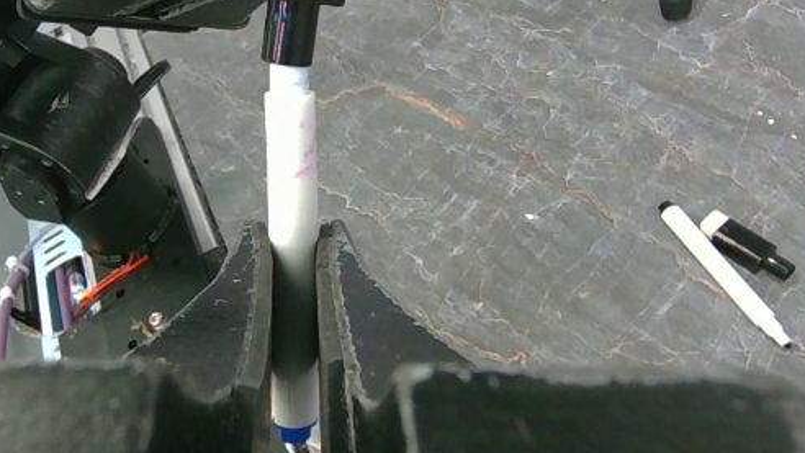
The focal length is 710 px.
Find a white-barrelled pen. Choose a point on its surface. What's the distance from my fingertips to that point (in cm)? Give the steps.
Where the fingertips would meet: pixel (299, 234), depth ≈ 15.0 cm
White-barrelled pen: pixel (679, 221), depth ≈ 34.2 cm
Ahead = object depth - fingertip depth = 34.2 - 15.0 = 19.2 cm
Right of the fingertips ≈ 18.3 cm
Down from the fingertips ≈ 1.6 cm
Distance = sqrt(ahead^2 + right^2 + down^2) = sqrt(19.2^2 + 18.3^2 + 1.6^2) = 26.6 cm
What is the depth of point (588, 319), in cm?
33.4
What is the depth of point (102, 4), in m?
0.163
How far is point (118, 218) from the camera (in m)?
0.425
